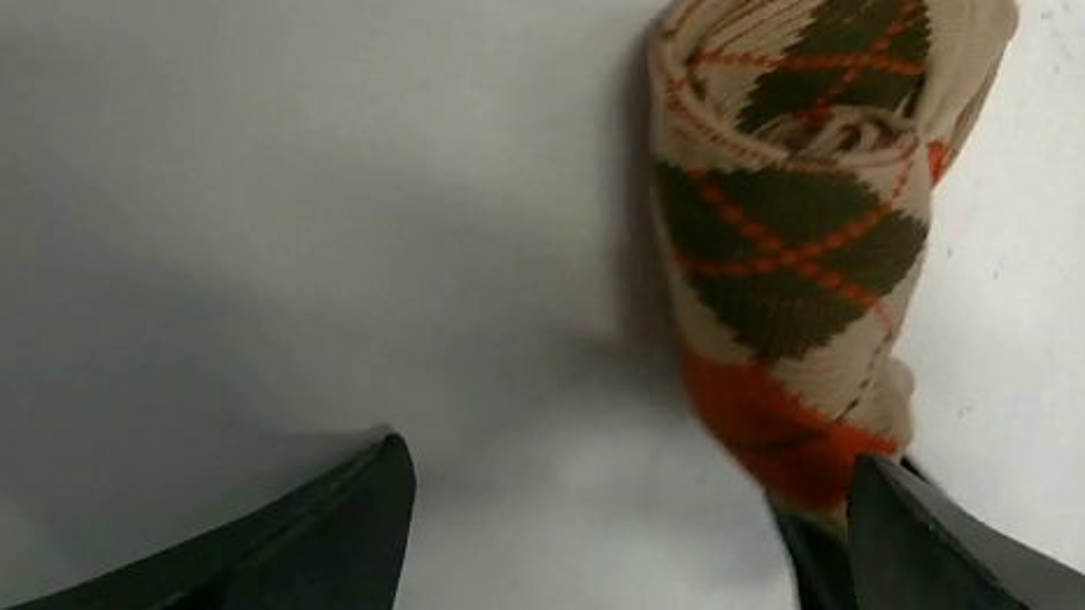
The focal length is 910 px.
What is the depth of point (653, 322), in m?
0.18
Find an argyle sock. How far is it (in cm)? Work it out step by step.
Position in the image: (825, 68)
Endpoints: (653, 137), (928, 208)
Span in pixels = √((928 − 653)² + (208 − 137)²) = 284 px
Actual span ≈ 4.6 cm
Distance from the camera = focal length × actual span / span in pixels = 910 × 4.6 / 284 = 14.7 cm
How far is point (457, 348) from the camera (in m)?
0.15
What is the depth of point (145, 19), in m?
0.10
